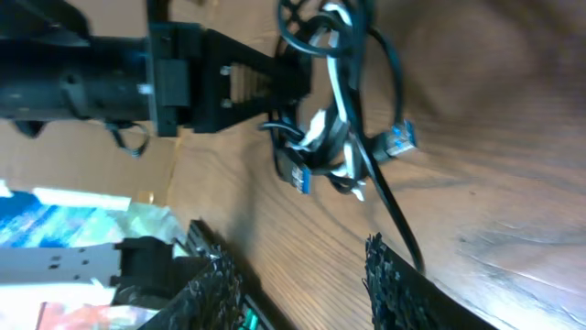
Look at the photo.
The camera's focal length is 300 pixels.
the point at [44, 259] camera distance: 0.345 m
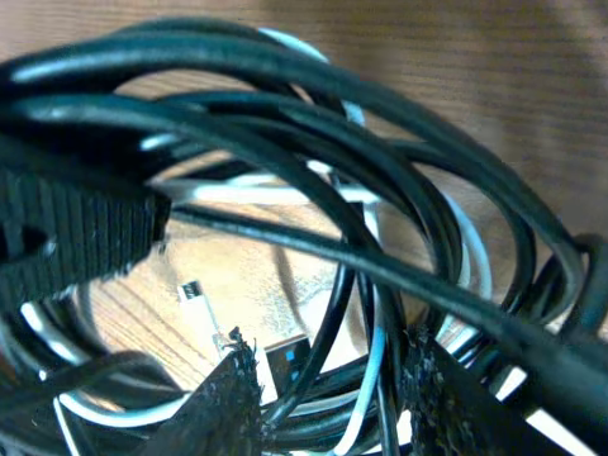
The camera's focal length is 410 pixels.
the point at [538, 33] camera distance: 0.137 m
